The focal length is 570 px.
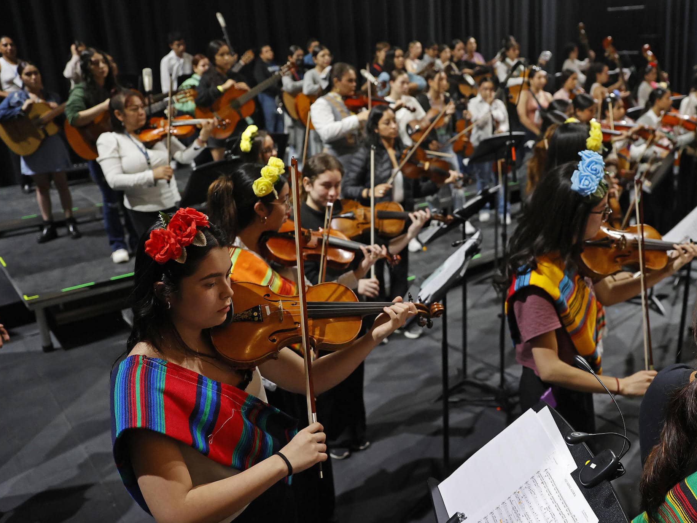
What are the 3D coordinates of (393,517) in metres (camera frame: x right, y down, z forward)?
(0.19, 1.07, 2.38)

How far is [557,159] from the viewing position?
9.67 ft

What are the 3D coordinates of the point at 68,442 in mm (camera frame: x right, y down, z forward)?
(-1437, 926, 2936)

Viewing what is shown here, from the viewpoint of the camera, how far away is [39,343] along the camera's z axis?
13.1 ft

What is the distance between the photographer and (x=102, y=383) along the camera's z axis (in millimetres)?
3461

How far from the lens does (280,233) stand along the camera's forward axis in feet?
7.49

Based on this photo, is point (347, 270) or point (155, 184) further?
point (155, 184)

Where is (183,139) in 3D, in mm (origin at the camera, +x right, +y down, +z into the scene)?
(-1671, -1236, 5789)

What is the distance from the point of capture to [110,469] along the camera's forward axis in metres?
2.73

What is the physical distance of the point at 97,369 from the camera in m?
3.63

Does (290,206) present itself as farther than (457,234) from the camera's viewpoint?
No

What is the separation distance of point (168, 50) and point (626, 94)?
658 cm

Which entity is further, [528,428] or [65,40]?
[65,40]

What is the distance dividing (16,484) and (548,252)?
2.56 meters

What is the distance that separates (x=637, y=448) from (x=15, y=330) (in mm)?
4127

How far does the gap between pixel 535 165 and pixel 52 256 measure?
3637 millimetres

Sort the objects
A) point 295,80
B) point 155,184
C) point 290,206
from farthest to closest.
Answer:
1. point 295,80
2. point 155,184
3. point 290,206

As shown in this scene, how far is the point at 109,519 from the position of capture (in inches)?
95.3

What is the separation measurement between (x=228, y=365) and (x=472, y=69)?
24.7 ft

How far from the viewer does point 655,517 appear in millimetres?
964

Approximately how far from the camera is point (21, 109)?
4.69 m

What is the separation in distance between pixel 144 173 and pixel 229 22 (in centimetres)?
641

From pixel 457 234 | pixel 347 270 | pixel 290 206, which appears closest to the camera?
pixel 290 206
